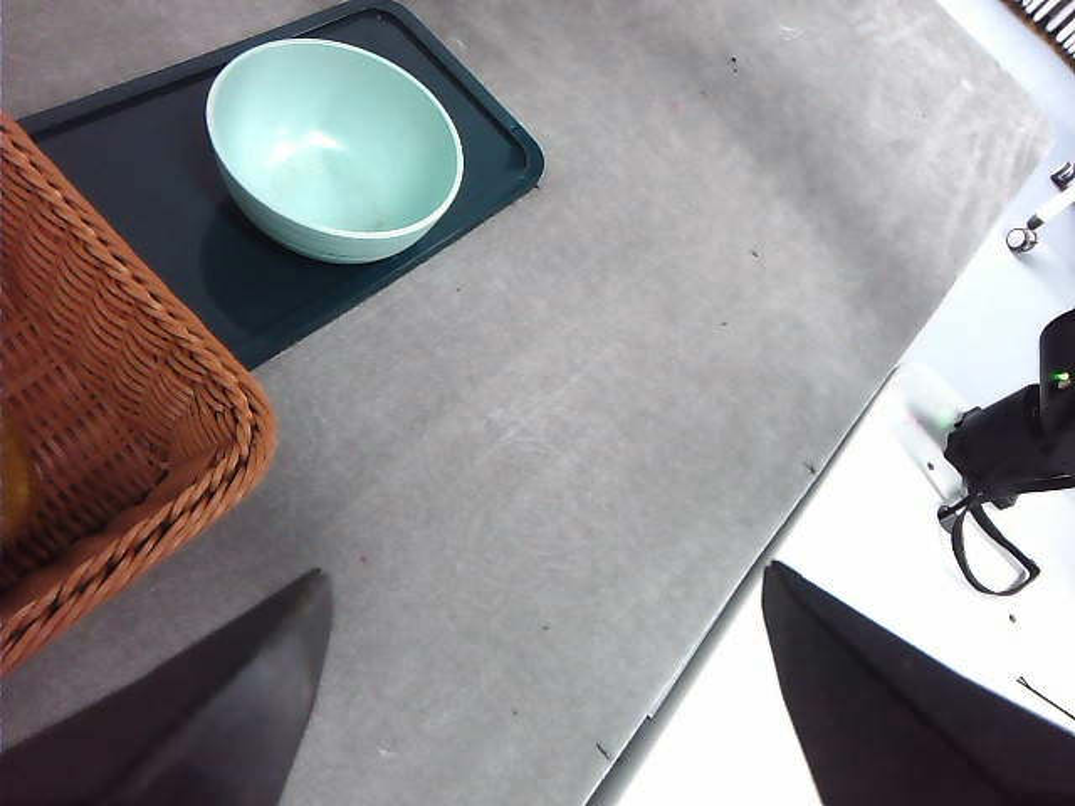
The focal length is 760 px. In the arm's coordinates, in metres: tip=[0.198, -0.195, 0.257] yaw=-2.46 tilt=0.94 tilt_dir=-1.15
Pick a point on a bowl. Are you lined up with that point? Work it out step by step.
Bowl: at (338, 151)
Spot straight below the gripper: (369, 753)
Offset right in the picture ≈ -0.056 m
Offset up in the picture ≈ 0.303 m
Picture right, in the arm's axes = (cos(yaw), sin(yaw)) = (cos(-2.46), sin(-2.46)) = (-0.777, -0.630)
Picture up, in the arm's axes = (-sin(yaw), cos(yaw)) = (0.630, -0.777)
Move = offset right · picture right + offset up · picture up = -0.056 · (-0.777, -0.630) + 0.303 · (0.630, -0.777) = (0.234, -0.200) m
Goal = tip + move = (0.198, -0.195) + (0.234, -0.200) = (0.432, -0.395) m
Distance to move = √(0.234² + (-0.200)²) = 0.308 m
Lined up (within 0.02 m)? 0.308 ≥ 0.02, so no
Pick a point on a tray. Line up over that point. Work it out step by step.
Tray: at (128, 143)
Spot straight below the gripper: (369, 753)
Offset right in the picture ≈ -0.156 m
Offset up in the picture ≈ 0.276 m
Picture right, in the arm's axes = (cos(yaw), sin(yaw)) = (cos(-2.46), sin(-2.46)) = (-0.777, -0.630)
Picture up, in the arm's axes = (-sin(yaw), cos(yaw)) = (0.630, -0.777)
Move = offset right · picture right + offset up · picture up = -0.156 · (-0.777, -0.630) + 0.276 · (0.630, -0.777) = (0.295, -0.116) m
Goal = tip + move = (0.198, -0.195) + (0.295, -0.116) = (0.493, -0.311) m
Distance to move = √(0.295² + (-0.116)²) = 0.317 m
Lined up to begin with (within 0.02 m)? 0.317 ≥ 0.02, so no
